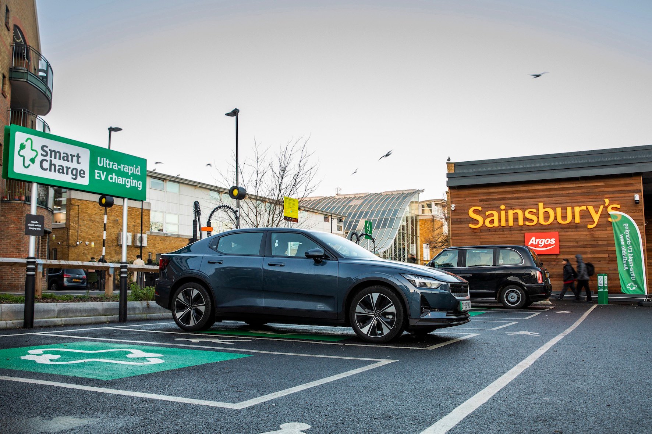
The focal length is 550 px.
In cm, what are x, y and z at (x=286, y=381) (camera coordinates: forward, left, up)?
(479, 35, -144)

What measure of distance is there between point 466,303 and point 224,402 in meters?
4.60

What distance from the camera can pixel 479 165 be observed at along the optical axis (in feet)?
83.0

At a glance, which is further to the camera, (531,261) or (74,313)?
(531,261)

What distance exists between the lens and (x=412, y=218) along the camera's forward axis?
73.0m

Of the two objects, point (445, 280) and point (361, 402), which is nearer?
point (361, 402)

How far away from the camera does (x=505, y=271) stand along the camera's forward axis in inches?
606

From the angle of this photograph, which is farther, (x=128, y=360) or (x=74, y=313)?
(x=74, y=313)

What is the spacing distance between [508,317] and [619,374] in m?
7.23

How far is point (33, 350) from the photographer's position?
6434 mm

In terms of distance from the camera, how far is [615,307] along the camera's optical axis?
620 inches

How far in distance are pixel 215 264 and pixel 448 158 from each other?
19.2m

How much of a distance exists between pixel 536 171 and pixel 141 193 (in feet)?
58.9

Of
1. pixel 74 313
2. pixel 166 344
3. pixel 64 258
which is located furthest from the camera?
pixel 64 258

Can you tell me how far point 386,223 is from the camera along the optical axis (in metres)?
67.1

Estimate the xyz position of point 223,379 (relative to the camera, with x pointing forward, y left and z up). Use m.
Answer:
(4.85, 0.91, -1.44)

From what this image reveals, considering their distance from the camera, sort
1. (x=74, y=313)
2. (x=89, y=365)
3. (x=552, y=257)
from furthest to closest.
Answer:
(x=552, y=257), (x=74, y=313), (x=89, y=365)

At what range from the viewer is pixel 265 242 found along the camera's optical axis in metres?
8.38

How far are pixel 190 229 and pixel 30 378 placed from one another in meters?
44.1

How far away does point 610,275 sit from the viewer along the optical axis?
21.8 metres

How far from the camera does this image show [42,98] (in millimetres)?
24188

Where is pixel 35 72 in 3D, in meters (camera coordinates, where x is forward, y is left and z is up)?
(24.34, 12.92, 6.42)

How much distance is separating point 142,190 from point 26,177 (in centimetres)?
260
